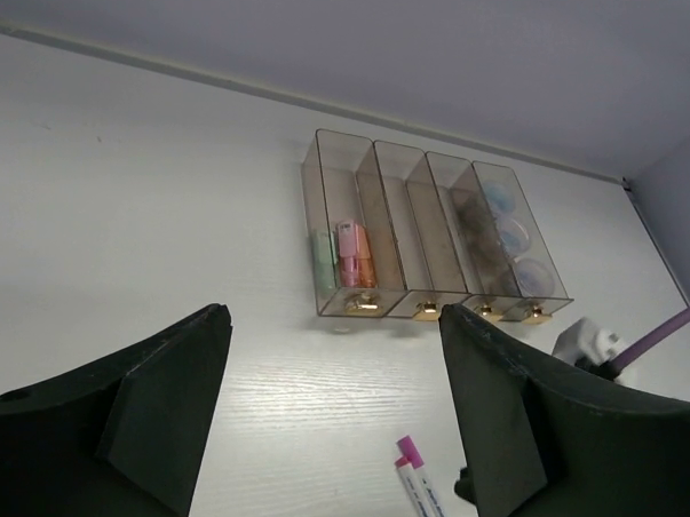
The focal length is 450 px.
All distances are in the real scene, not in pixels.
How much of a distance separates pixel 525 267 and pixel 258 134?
0.386 m

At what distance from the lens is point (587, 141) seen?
0.835 m

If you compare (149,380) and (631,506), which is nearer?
(631,506)

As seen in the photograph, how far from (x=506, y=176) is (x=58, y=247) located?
560 mm

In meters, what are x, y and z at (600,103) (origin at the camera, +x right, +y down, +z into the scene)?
(0.439, -0.266, 0.759)

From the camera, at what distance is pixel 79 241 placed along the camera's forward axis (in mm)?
420

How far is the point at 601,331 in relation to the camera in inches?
10.81

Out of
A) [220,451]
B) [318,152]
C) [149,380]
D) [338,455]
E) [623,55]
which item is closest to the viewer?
[149,380]

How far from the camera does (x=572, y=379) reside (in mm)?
80

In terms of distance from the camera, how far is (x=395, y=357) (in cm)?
48.3

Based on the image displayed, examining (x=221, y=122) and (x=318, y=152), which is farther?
(x=221, y=122)

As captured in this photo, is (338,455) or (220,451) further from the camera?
(338,455)

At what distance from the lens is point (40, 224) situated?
16.34 inches

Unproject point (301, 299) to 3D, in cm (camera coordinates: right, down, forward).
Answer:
(-4.6, 4.3, 47.7)

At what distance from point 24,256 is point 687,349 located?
88.0 centimetres

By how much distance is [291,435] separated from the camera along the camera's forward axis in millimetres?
398

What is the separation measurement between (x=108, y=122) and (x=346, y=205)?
0.952 feet

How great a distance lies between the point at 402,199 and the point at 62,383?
1.850ft

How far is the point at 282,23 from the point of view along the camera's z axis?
594 millimetres

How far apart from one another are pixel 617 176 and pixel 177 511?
1053 mm

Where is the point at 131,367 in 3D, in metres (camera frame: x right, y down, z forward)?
(-0.043, 0.022, 0.091)

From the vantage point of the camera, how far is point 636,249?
782 mm

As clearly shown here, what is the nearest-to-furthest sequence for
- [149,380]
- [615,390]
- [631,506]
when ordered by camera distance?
1. [631,506]
2. [615,390]
3. [149,380]
